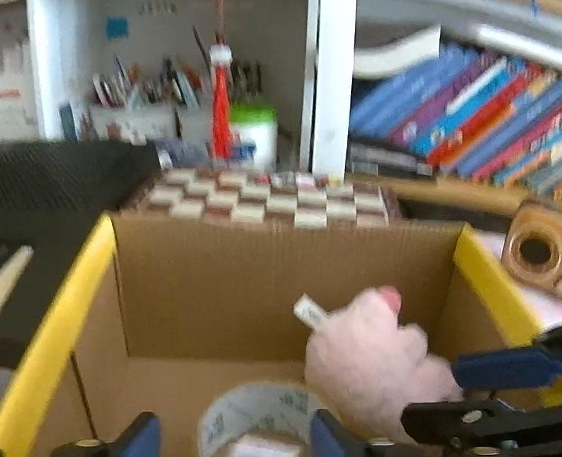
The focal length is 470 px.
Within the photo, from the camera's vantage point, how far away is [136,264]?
0.293 metres

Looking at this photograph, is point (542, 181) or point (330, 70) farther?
point (542, 181)

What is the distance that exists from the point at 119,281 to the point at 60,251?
0.167 metres

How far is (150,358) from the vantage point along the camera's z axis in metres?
0.326

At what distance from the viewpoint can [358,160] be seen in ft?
1.991

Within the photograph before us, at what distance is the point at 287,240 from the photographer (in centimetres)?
29.2

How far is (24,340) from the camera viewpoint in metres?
0.325

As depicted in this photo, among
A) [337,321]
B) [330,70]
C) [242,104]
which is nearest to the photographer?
[337,321]

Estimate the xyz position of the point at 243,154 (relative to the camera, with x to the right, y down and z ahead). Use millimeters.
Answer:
(-50, -101, 635)

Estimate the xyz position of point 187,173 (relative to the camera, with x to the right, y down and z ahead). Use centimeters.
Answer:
(-11.1, -6.8, 56.2)

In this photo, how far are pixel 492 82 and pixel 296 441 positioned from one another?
54.7cm

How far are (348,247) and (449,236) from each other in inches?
2.76

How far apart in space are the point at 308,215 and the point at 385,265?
17.8 centimetres

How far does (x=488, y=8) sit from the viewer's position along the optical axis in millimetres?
576

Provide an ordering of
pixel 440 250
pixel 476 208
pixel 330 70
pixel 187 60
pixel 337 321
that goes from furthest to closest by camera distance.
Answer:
pixel 187 60 → pixel 476 208 → pixel 330 70 → pixel 440 250 → pixel 337 321

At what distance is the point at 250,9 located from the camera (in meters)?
0.750

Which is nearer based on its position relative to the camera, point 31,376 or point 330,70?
point 31,376

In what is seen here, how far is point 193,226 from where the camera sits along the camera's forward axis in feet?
0.943

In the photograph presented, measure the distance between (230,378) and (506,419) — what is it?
8.85 inches

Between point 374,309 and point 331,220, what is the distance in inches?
7.85

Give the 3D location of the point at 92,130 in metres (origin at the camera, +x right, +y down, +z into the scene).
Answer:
(-0.303, -0.170, 0.720)

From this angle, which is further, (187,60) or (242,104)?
(187,60)

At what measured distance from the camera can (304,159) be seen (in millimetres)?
619
